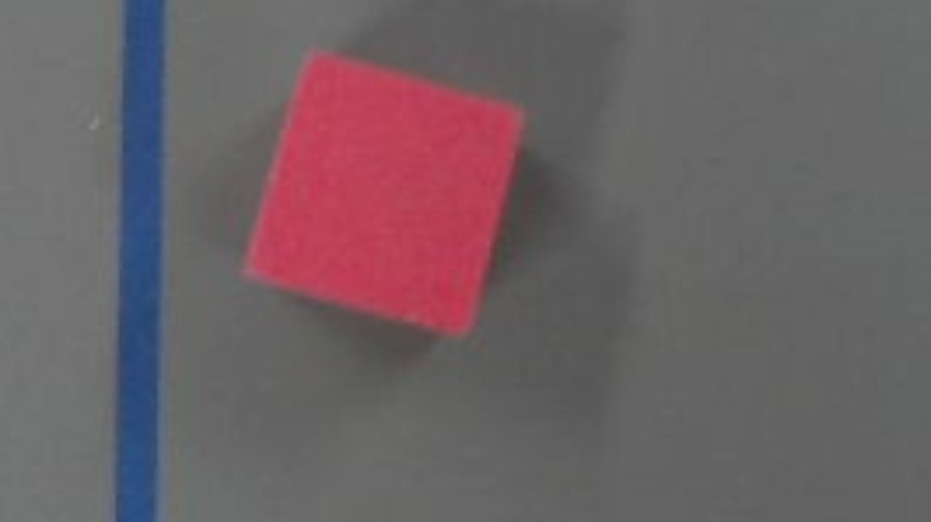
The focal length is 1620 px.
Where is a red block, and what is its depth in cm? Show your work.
Location: (379, 211)
Endpoints: (356, 305), (419, 79)
Size in pixels = sqrt((419 - 356)^2 + (305 - 79)^2) = 235 px
Real size: about 4.8 cm
Distance from the camera = focal length * real size / size in pixels = 1620 * 4.8 / 235 = 33.1 cm
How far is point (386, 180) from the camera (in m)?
0.330
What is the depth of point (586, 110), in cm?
38.7
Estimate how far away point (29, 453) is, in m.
0.372
